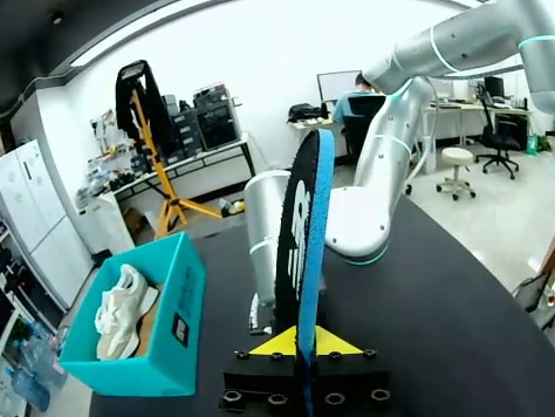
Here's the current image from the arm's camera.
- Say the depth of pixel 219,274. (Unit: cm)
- about 63.9 cm
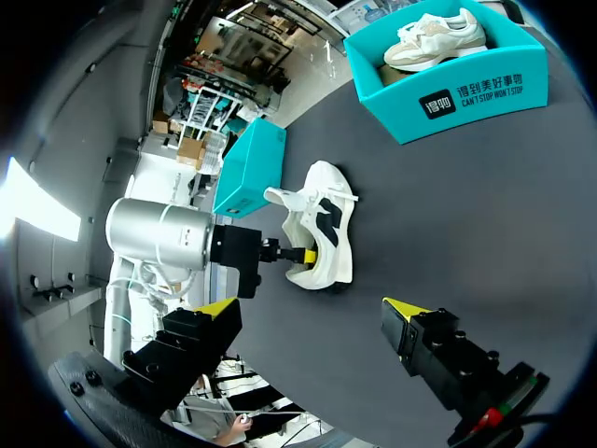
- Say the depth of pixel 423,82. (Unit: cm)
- about 18.1 cm
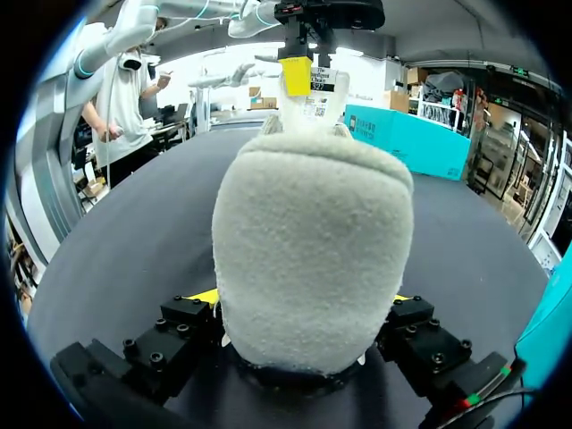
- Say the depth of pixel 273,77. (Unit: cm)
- about 189.9 cm
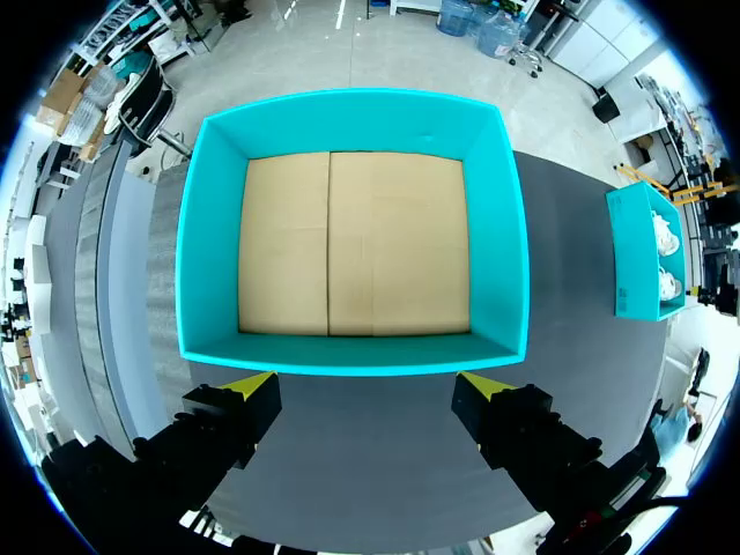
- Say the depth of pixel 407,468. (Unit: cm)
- about 34.5 cm
